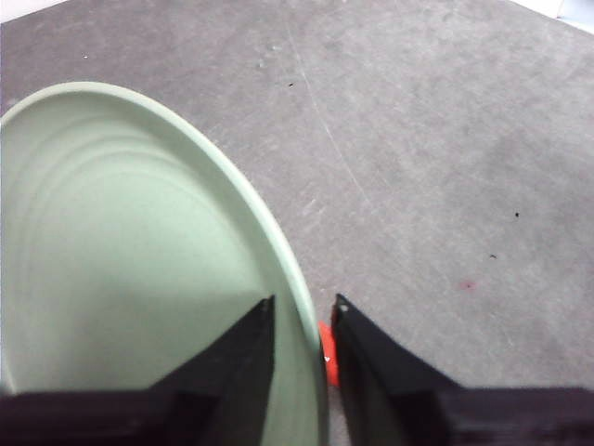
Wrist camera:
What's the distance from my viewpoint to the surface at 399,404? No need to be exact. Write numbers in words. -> Seven centimetres.
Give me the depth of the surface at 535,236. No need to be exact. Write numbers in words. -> Thirty-three centimetres.
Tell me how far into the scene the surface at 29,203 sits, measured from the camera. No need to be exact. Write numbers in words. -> Eighteen centimetres.
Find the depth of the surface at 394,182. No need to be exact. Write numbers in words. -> Thirty-five centimetres.
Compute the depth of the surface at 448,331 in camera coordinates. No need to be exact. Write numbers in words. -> Twenty-eight centimetres.
